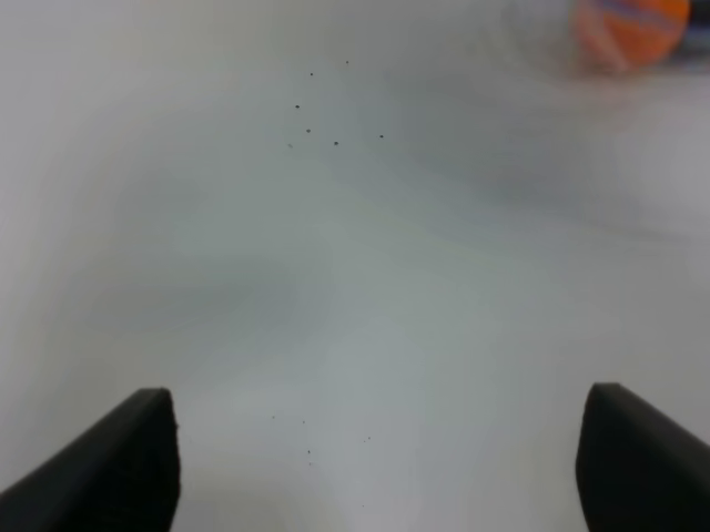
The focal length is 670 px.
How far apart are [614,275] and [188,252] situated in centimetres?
27.4

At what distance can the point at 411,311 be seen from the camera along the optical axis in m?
0.413

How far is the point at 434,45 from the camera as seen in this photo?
558 mm

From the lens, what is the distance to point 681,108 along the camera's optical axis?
0.515 metres

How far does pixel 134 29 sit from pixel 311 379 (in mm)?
361

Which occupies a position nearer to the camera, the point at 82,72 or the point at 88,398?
the point at 88,398

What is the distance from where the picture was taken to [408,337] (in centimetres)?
40.3

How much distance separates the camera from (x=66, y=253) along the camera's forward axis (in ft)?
1.481

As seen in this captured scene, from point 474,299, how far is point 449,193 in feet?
0.296

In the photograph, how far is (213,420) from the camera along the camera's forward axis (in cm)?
37.5

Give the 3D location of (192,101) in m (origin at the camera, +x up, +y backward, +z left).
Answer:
(0.125, -0.525, 0.125)

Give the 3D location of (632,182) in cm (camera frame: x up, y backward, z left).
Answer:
(5.6, -47.2, -19.4)

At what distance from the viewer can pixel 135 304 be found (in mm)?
425

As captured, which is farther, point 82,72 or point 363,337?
point 82,72

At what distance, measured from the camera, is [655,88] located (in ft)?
1.731

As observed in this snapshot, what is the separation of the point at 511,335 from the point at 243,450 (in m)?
0.167
